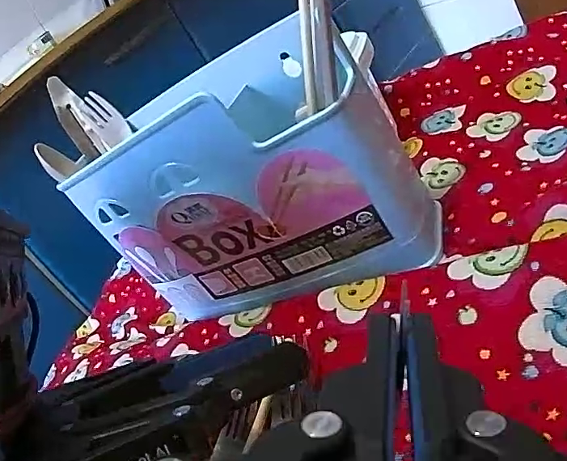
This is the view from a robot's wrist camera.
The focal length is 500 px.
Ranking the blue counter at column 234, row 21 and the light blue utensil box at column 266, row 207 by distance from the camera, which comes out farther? The blue counter.
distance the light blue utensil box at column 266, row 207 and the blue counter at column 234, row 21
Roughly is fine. 79 cm.
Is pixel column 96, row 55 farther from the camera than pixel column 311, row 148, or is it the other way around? Pixel column 96, row 55.
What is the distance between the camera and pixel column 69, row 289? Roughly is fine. 73 cm.
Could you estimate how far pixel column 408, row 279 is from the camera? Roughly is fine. 24 cm.
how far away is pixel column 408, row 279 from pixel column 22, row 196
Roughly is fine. 64 cm.
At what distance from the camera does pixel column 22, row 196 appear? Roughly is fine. 67 cm.
